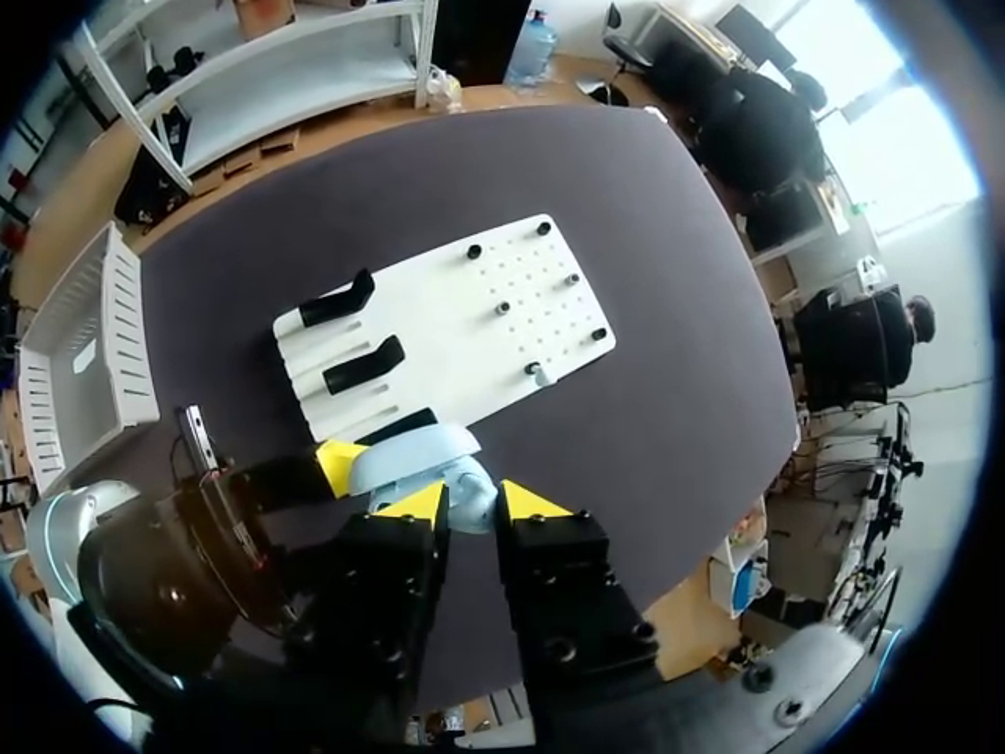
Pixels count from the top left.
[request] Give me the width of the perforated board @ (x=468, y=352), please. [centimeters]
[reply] That'd be about 15.8 cm.
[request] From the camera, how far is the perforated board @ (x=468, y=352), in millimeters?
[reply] Around 290 mm.
